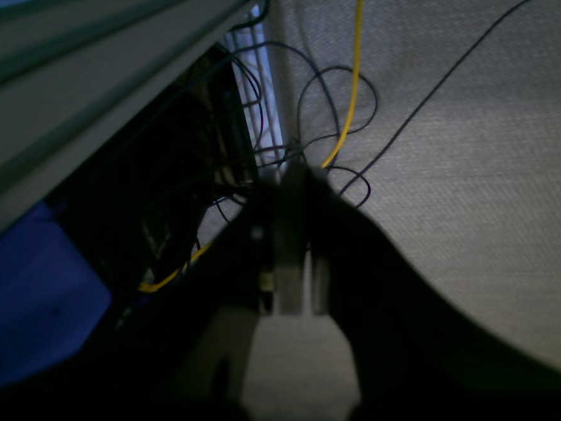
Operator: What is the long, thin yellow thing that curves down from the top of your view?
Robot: It looks like a yellow cable or cord.
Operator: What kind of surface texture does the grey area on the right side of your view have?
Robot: Fine, woven-looking texture
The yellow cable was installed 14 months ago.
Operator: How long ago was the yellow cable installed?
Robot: The yellow cable was installed 14 months ago.
Operator: I'd like the distance from the camera to the spot at pixel column 387, row 25.
Robot: 52.4 cm from the camera.
Operator: What depth does the camera see the spot at pixel column 502, row 85 at?
Robot: 55.7 cm.
Operator: How far does the camera sit from the spot at pixel column 350, row 22?
Robot: The spot at pixel column 350, row 22 sits about 52.9 cm away.
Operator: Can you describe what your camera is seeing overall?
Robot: Several thin black cables and a yellow one lie loosely over a grey, textured surface. On the left are a pale grey-green edge, a dark area and something bright blue. A blurry dark shape, probably your gripper, fills the lower middle of the view.
Operator: If you measured from the camera, would the spot near column 530, row 173 or the spot at pixel column 280, row 392 be closer?
Robot: That's the spot near column 530, row 173.
